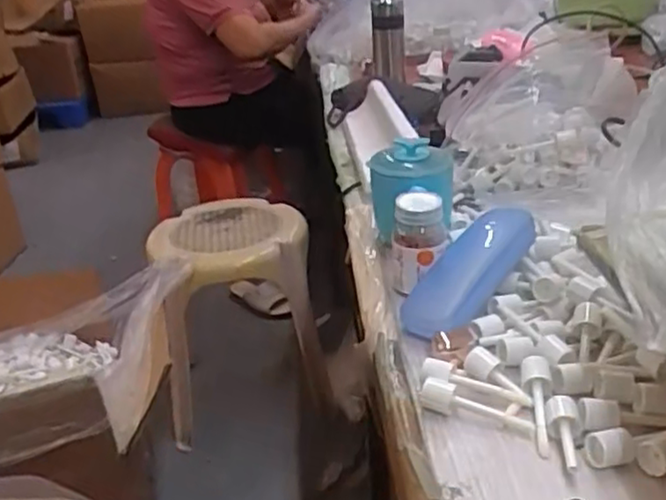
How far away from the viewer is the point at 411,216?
1.872 feet

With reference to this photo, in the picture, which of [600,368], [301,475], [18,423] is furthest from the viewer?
[301,475]

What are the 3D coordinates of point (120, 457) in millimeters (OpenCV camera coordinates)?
(-316, 308, 1037)

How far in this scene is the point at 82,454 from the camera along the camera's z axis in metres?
1.026

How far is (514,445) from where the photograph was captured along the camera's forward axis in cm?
43.0

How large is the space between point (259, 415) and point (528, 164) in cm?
117.2

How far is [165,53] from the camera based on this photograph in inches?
82.77

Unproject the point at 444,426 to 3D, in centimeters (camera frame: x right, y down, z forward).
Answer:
(7.4, 11.7, 45.0)

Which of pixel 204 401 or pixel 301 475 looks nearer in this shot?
pixel 301 475

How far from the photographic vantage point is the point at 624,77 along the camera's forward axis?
0.704 metres

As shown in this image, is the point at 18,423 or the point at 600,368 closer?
the point at 600,368

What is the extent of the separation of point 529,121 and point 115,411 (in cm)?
73.6

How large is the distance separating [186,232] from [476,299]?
110.9 centimetres

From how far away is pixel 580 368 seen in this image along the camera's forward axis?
1.522 ft

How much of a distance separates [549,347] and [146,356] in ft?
2.547

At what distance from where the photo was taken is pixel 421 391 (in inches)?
18.22

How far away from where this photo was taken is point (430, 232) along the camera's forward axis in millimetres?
575

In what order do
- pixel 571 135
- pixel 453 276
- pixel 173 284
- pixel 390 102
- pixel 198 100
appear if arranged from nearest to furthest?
pixel 453 276 < pixel 571 135 < pixel 390 102 < pixel 173 284 < pixel 198 100

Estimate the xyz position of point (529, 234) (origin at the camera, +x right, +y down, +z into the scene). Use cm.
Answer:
(16.7, -1.3, 57.7)

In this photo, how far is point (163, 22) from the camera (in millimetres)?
1993

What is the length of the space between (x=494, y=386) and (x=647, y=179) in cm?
16.9

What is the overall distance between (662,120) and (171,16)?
1.799 metres
